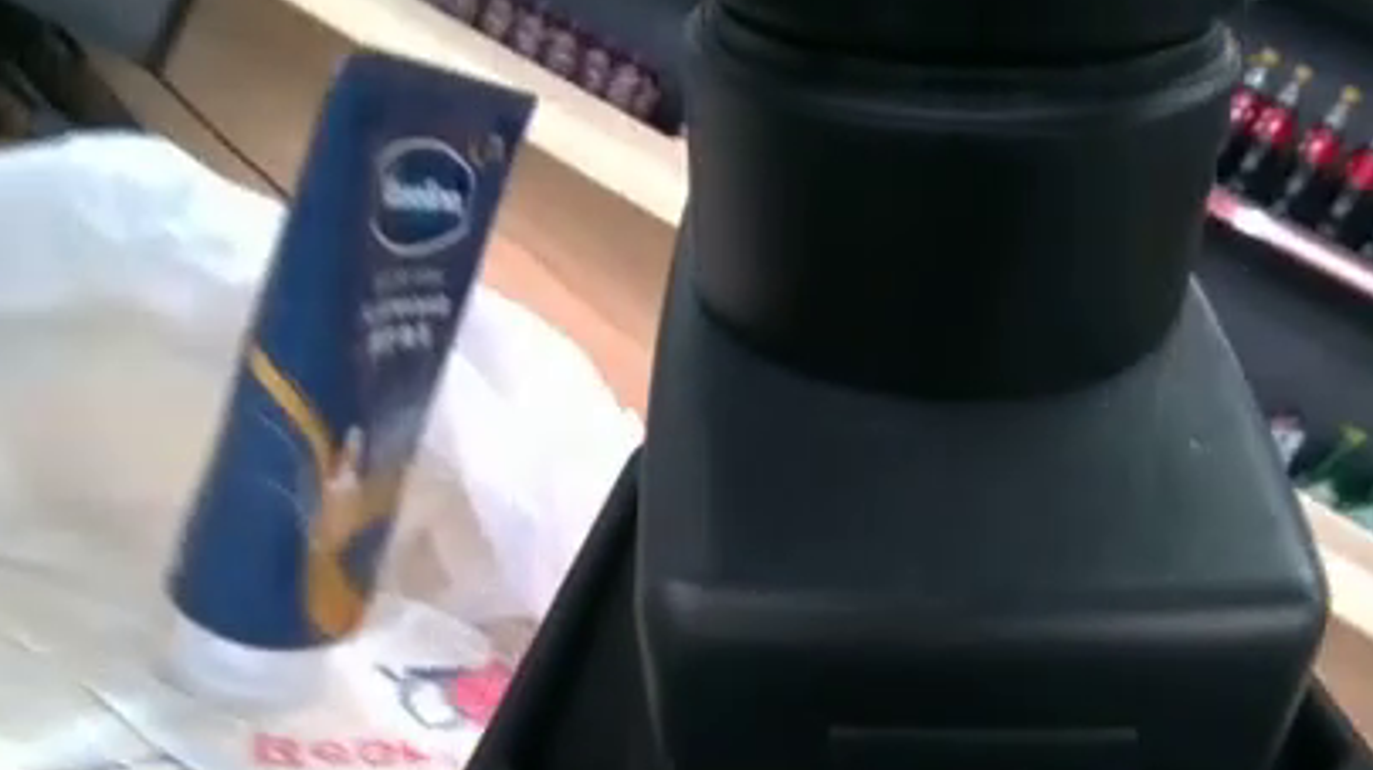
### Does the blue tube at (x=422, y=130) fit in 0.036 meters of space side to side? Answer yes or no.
No

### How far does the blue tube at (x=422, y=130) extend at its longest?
0.178 meters or so.

